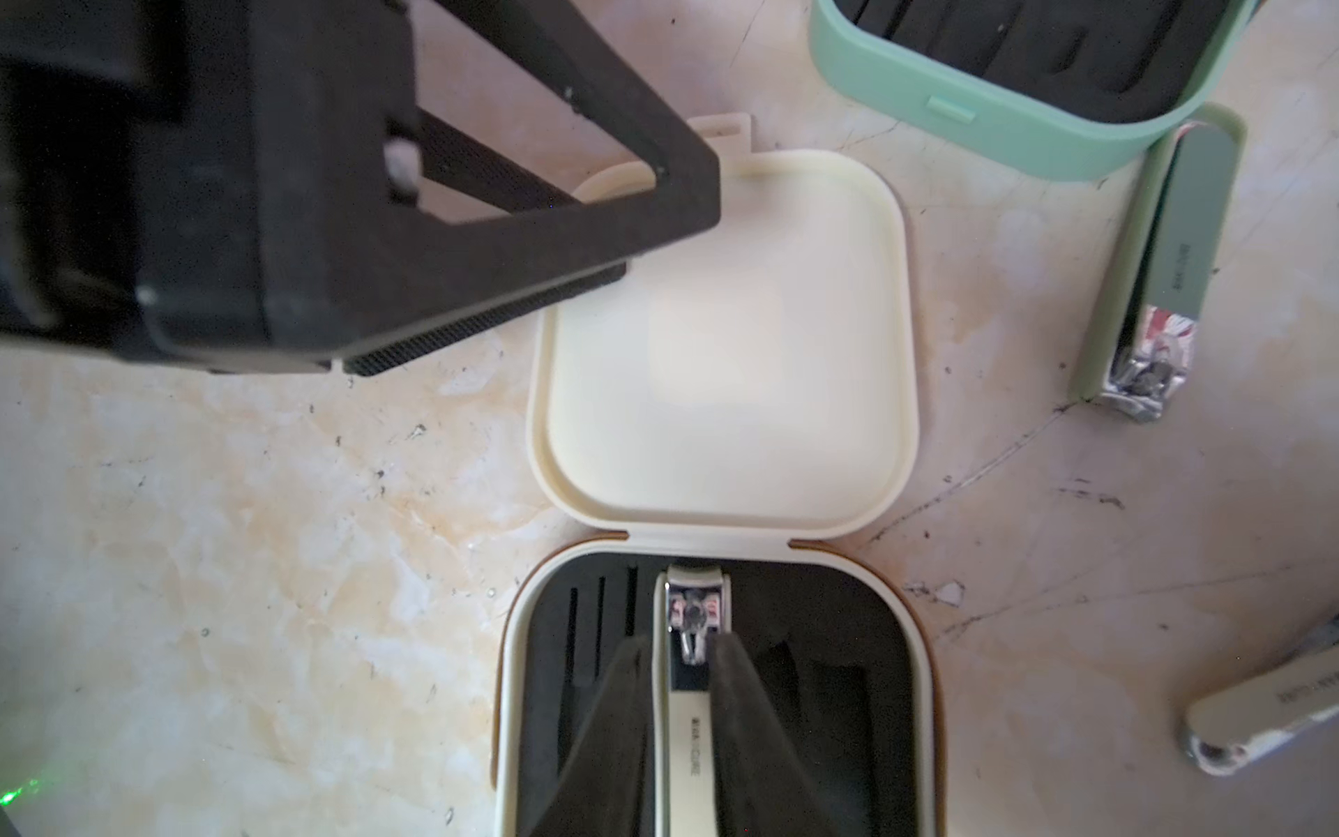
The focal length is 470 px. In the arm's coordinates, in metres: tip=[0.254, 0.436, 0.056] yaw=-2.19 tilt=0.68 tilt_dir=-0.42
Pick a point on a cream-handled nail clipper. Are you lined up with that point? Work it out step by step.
Cream-handled nail clipper: pixel (688, 724)
Going straight down, the gripper lands at: (684, 651)
Offset right in the image ≈ 0.001 m
Offset up in the image ≈ -0.015 m
Image right, in the arm's axes = (cos(yaw), sin(yaw)) = (cos(-2.19), sin(-2.19)) = (-0.580, -0.814)
Image up, in the arm's axes = (-sin(yaw), cos(yaw)) = (0.814, -0.580)
Move = offset right * image right + offset up * image up = 0.001 * (-0.580, -0.814) + (-0.015) * (0.814, -0.580) = (-0.013, 0.008) m
New position = tip + move = (0.254, 0.436) + (-0.013, 0.008) = (0.241, 0.444) m
Distance to move = sqrt((-0.013)^2 + 0.008^2) = 0.015 m
Lined up (within 0.02 m)? 0.015 < 0.02, so yes
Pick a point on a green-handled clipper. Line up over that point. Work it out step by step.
Green-handled clipper: pixel (1173, 276)
Going straight down, the gripper lands at: (684, 651)
Offset right in the image ≈ 0.126 m
Offset up in the image ≈ 0.089 m
Image right, in the arm's axes = (cos(yaw), sin(yaw)) = (cos(-2.19), sin(-2.19)) = (-0.580, -0.814)
Image up, in the arm's axes = (-sin(yaw), cos(yaw)) = (0.814, -0.580)
Move = offset right * image right + offset up * image up = 0.126 * (-0.580, -0.814) + 0.089 * (0.814, -0.580) = (-0.001, -0.154) m
New position = tip + move = (0.254, 0.436) + (-0.001, -0.154) = (0.253, 0.282) m
Distance to move = sqrt((-0.001)^2 + (-0.154)^2) = 0.154 m
Lined up before moving (within 0.02 m)? 0.154 >= 0.02, so no
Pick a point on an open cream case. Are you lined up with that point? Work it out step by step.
Open cream case: pixel (506, 688)
Going straight down, the gripper lands at: (684, 651)
Offset right in the image ≈ -0.049 m
Offset up in the image ≈ -0.013 m
Image right, in the arm's axes = (cos(yaw), sin(yaw)) = (cos(-2.19), sin(-2.19)) = (-0.580, -0.814)
Image up, in the arm's axes = (-sin(yaw), cos(yaw)) = (0.814, -0.580)
Move = offset right * image right + offset up * image up = -0.049 * (-0.580, -0.814) + (-0.013) * (0.814, -0.580) = (0.018, 0.047) m
New position = tip + move = (0.254, 0.436) + (0.018, 0.047) = (0.272, 0.483) m
Distance to move = sqrt(0.018^2 + 0.047^2) = 0.050 m
Lined up (within 0.02 m)? 0.050 >= 0.02, so no
